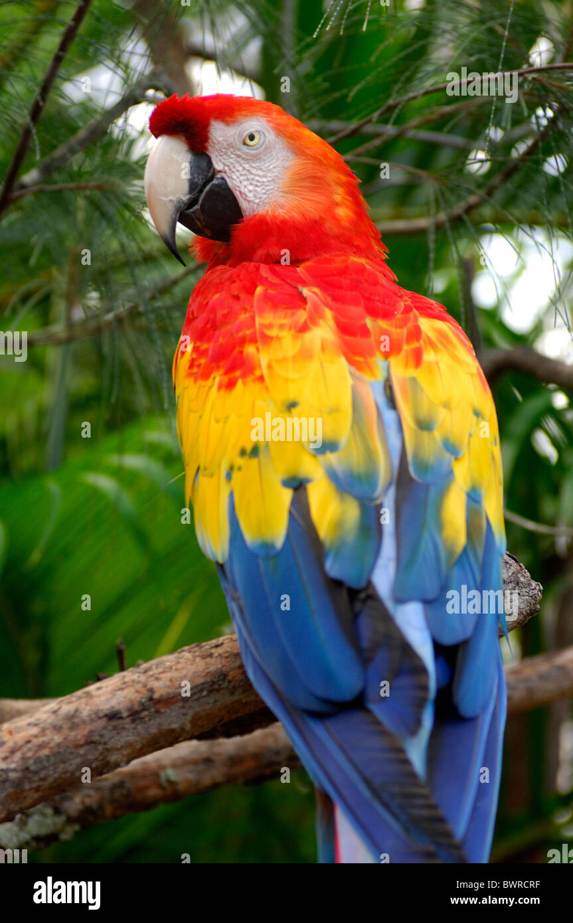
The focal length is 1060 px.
Work out how far point (x=255, y=348) is from the scarlet macaw located at (x=344, y=487). Measure in centimeters.
approximately 11 centimeters
Compute the depth of the scarlet macaw in camera coordinates. Measure in centimeters.
approximately 63 centimeters
I need the actual distance from point (x=378, y=528) to point (x=437, y=771), not the on-screen one. Measure in centimeters.
approximately 14 centimeters
What is the distance between the camera and point (x=382, y=692)? Measure in centimeters.
approximately 58 centimeters
Would you say point (x=255, y=348) sits under 97 centimeters away from the camera? Return a boolean.
true
